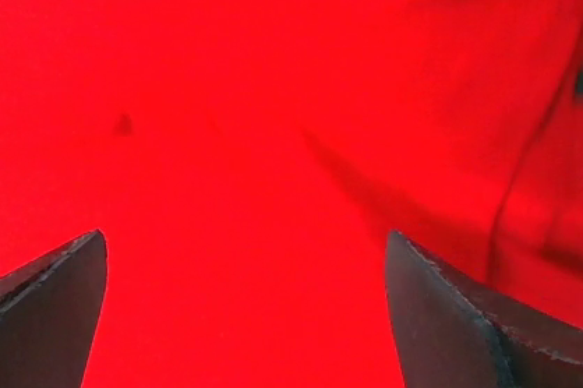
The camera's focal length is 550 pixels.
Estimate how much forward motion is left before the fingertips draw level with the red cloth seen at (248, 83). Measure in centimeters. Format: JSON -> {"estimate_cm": 13.0}
